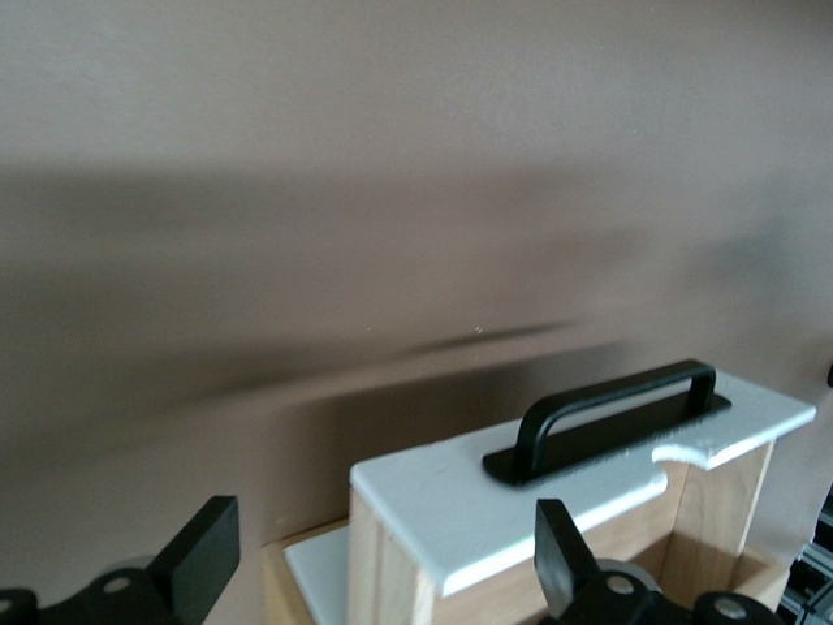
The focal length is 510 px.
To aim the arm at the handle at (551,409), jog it 3.0 inches to the right and 0.3 inches up.
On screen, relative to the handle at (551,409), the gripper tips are lower.
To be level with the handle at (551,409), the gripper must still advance 3.7 inches.
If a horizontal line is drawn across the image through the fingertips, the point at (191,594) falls below it.
